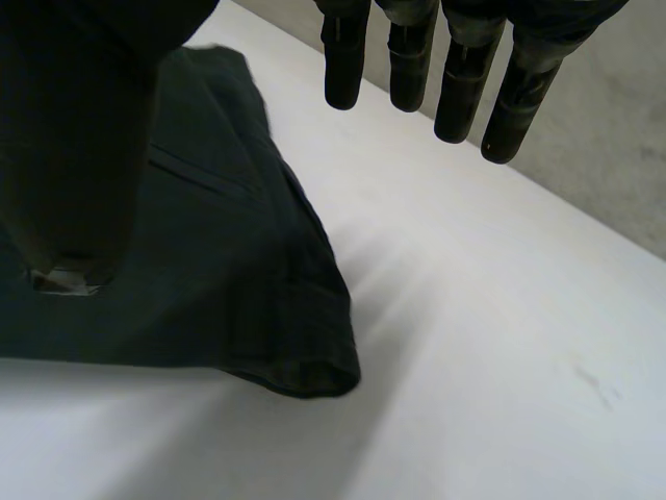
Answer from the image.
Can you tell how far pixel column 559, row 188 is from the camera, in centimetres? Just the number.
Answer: 60.3
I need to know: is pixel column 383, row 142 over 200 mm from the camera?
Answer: Yep.
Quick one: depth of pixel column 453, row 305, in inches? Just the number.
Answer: 11.5
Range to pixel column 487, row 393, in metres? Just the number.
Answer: 0.241
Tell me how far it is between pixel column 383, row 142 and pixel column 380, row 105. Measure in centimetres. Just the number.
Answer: 14.3
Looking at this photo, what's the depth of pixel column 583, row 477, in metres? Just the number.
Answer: 0.221
